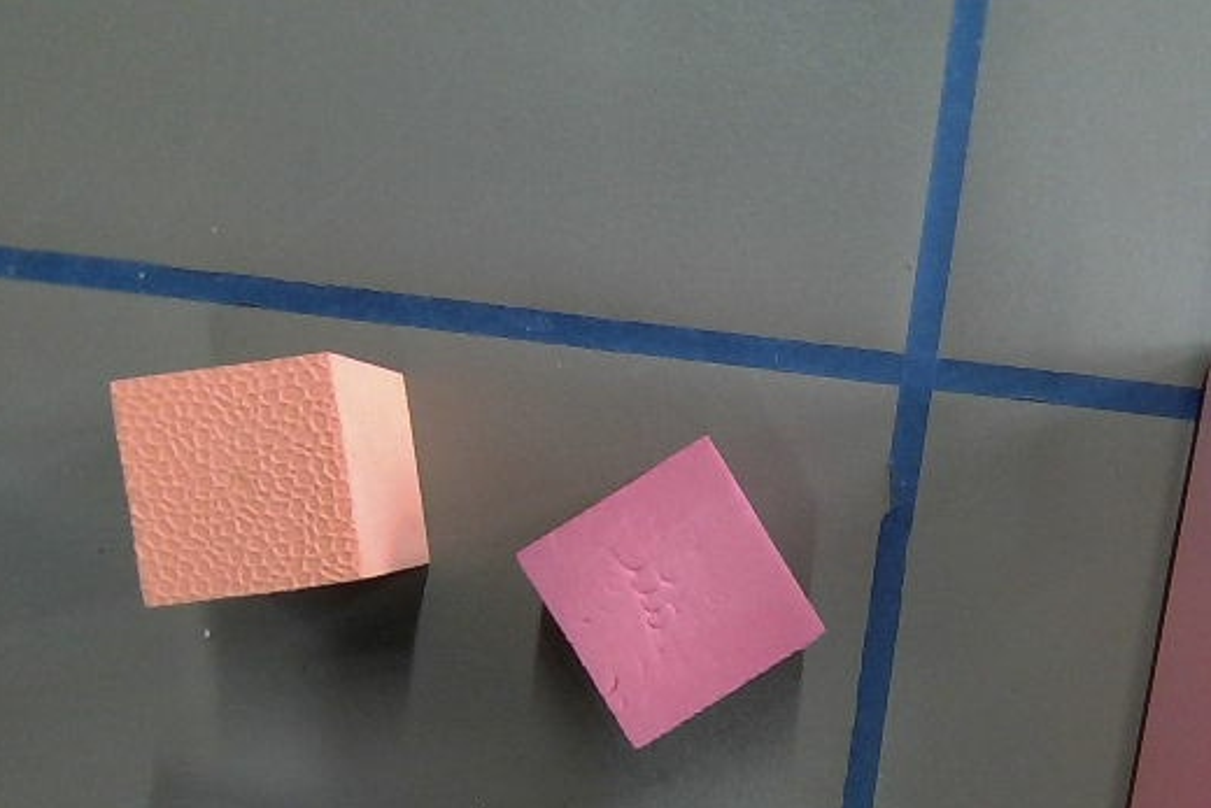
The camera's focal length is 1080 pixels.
Quick check: width of the orange cube (m)?
0.079 meters

what depth is the orange cube at
I need it in m.
0.282 meters

